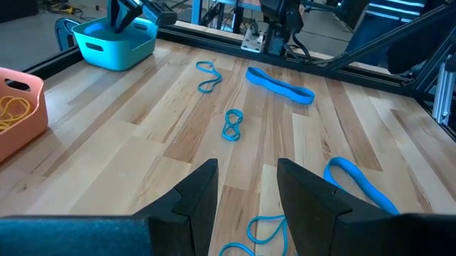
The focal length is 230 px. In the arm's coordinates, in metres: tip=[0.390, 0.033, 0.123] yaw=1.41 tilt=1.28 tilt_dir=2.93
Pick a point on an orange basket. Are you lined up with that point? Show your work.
Orange basket: pixel (30, 126)
Where the gripper would land if lowered vertically: below the picture
Gap right in the picture ~ -0.218 m
Gap up in the picture ~ 0.129 m
Picture right, in the arm's axes = (cos(yaw), sin(yaw)) = (cos(1.41), sin(1.41)) = (0.160, 0.987)
Picture up, in the arm's axes = (-sin(yaw), cos(yaw)) = (-0.987, 0.160)
Move = gap right * picture right + gap up * picture up = -0.218 * (0.160, 0.987) + 0.129 * (-0.987, 0.160) = (-0.162, -0.195) m
Goal = tip + move = (0.390, 0.033) + (-0.162, -0.195) = (0.228, -0.162) m
Length of the move = sqrt((-0.162)**2 + (-0.195)**2) = 0.254 m
Lined up (within 0.02 m)? 0.254 >= 0.02, so no
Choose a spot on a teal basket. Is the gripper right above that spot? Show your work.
Teal basket: pixel (112, 50)
Where the gripper would land if lowered vertically: below the picture
Gap right in the picture ~ -0.199 m
Gap up in the picture ~ 0.312 m
Picture right, in the arm's axes = (cos(yaw), sin(yaw)) = (cos(1.41), sin(1.41)) = (0.160, 0.987)
Picture up, in the arm's axes = (-sin(yaw), cos(yaw)) = (-0.987, 0.160)
Move = gap right * picture right + gap up * picture up = -0.199 * (0.160, 0.987) + 0.312 * (-0.987, 0.160) = (-0.340, -0.146) m
Goal = tip + move = (0.390, 0.033) + (-0.340, -0.146) = (0.050, -0.113) m
Length of the move = sqrt((-0.340)**2 + (-0.146)**2) = 0.370 m
Lined up (within 0.02 m)? 0.370 >= 0.02, so no
